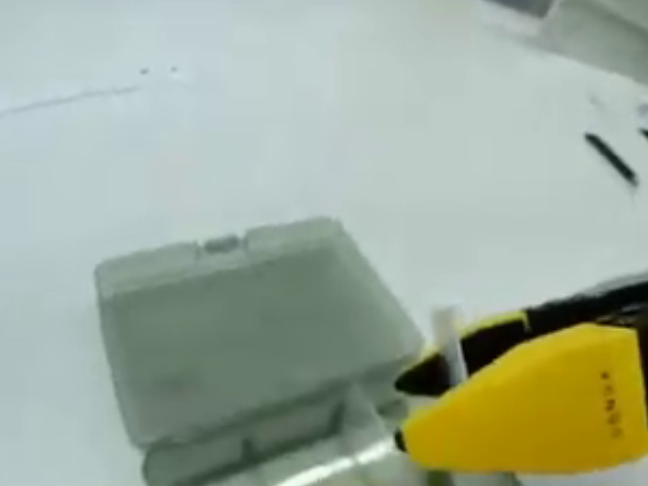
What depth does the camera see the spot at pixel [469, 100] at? 59.2 cm
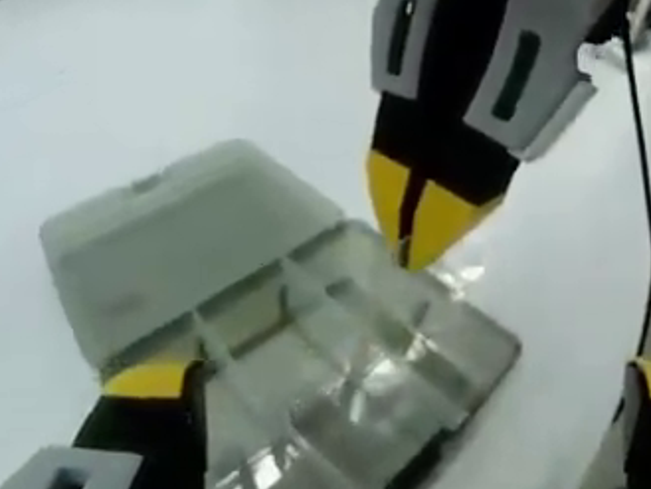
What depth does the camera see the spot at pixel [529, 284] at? 27.3 cm
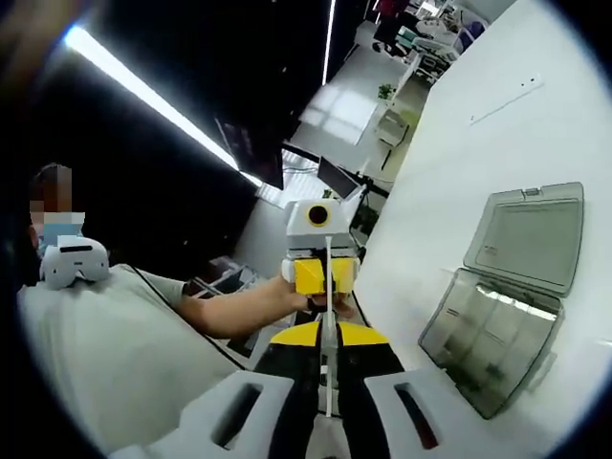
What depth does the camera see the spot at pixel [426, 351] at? 20.0 cm
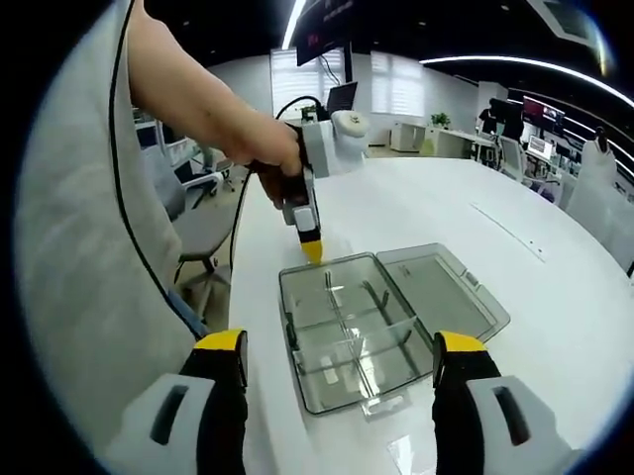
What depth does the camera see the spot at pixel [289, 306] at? 24.5 cm
